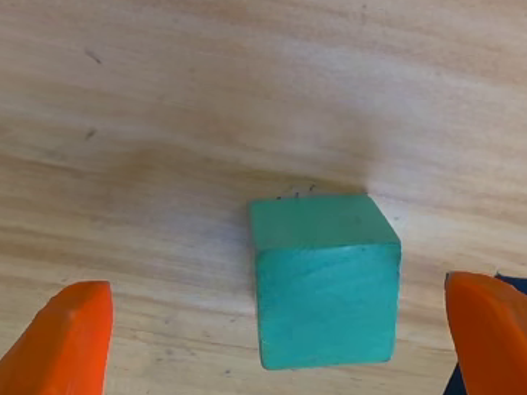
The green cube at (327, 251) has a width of 40 millimetres.
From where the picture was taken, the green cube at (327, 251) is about 156 millimetres away.
